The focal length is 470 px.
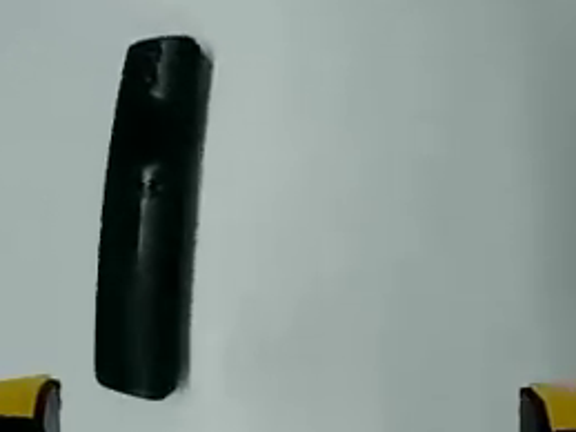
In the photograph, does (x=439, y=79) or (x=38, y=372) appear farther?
(x=38, y=372)

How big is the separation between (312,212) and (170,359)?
0.275ft

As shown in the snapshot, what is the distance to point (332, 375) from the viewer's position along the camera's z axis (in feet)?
0.563

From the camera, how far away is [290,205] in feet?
0.601

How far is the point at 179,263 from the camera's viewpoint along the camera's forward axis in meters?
0.188

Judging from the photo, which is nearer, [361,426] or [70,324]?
[361,426]

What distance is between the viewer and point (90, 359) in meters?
0.201

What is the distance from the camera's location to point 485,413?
0.505ft

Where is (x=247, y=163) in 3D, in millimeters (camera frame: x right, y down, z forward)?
(-16, -21, 190)

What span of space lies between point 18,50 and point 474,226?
26.7 centimetres

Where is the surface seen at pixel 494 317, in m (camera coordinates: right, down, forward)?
(0.075, 0.039, 0.157)

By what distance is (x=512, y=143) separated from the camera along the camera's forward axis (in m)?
0.162

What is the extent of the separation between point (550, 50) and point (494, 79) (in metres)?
0.029

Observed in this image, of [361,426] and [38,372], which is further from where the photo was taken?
[38,372]

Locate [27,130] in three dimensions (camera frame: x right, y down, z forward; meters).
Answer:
(-0.144, -0.043, 0.228)

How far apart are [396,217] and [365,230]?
0.041 ft

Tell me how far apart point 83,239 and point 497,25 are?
0.681 feet

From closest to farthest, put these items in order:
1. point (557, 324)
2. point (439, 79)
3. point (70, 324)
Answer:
point (557, 324) < point (439, 79) < point (70, 324)

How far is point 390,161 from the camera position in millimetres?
174

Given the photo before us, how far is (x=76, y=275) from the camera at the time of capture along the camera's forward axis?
20.8cm

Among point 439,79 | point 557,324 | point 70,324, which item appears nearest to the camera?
point 557,324

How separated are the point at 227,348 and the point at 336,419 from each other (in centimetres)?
5.1

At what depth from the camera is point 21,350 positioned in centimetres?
21.4
